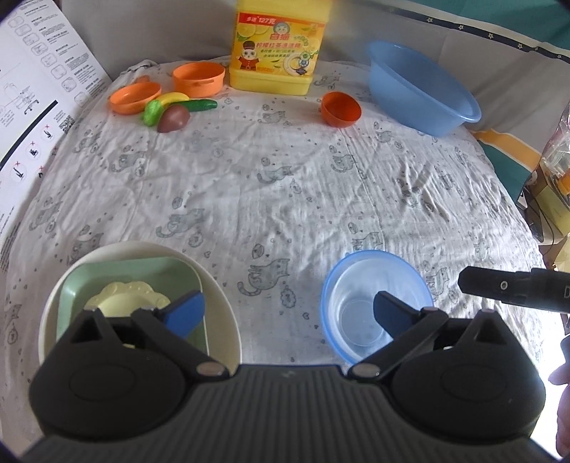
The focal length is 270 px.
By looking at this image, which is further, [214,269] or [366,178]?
[366,178]

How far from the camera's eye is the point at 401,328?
0.344ft

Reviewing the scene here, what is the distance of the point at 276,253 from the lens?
0.251 metres

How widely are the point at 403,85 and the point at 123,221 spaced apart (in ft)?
1.468

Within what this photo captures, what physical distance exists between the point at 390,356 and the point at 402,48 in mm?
658

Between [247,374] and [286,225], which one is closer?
[247,374]

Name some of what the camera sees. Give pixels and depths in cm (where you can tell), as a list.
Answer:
- pale green square plate [107,281]: 19.5 cm
- cat-printed white cloth [285,185]: 30.4 cm
- cream round bowl [221,299]: 19.5 cm
- yellow detergent jug [278,46]: 35.5 cm
- orange toy pan [134,98]
- small pale yellow scalloped plate [121,299]: 18.8 cm

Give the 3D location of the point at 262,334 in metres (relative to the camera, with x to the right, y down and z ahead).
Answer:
(-0.020, 0.088, 0.206)

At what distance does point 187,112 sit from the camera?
1.116 feet

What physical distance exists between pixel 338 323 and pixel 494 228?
329 millimetres

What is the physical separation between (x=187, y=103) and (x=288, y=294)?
1.032ft

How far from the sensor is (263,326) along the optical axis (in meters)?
0.210

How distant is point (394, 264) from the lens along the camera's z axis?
21.9 cm

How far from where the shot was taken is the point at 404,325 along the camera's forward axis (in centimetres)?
10.3

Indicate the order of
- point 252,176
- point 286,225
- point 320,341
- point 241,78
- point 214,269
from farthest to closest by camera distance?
point 241,78 > point 252,176 > point 286,225 > point 214,269 > point 320,341

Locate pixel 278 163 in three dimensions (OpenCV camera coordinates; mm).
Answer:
(-11, -81, 324)

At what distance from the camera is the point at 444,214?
329mm

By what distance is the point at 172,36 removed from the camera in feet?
1.418
